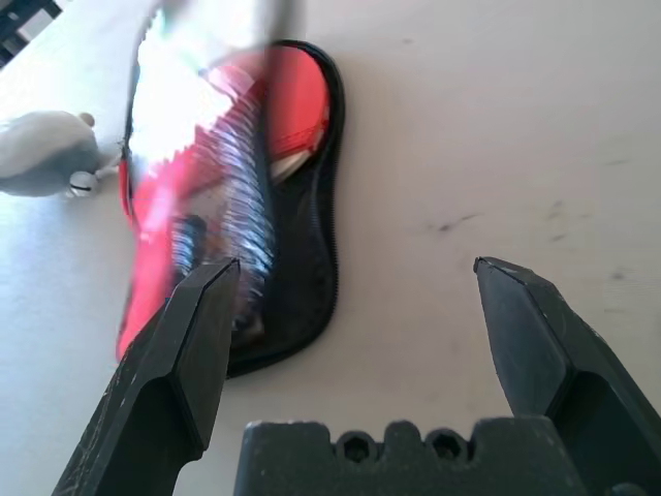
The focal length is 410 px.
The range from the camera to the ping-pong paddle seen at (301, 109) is 255 millimetres.
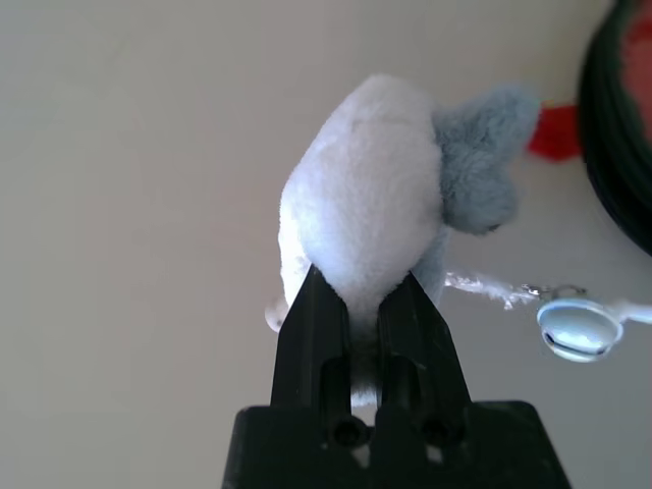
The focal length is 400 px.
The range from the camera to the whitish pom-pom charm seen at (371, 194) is 97 millimetres.
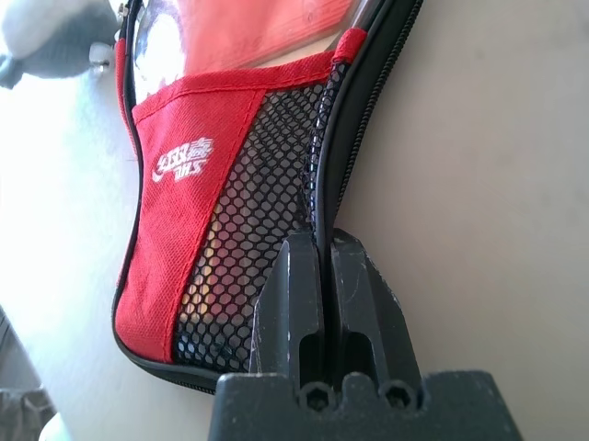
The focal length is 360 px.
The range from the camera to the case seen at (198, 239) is 136 millimetres.
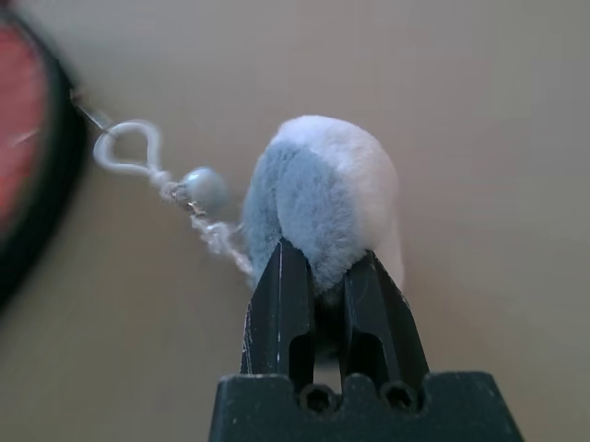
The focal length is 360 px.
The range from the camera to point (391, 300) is 87 millimetres.
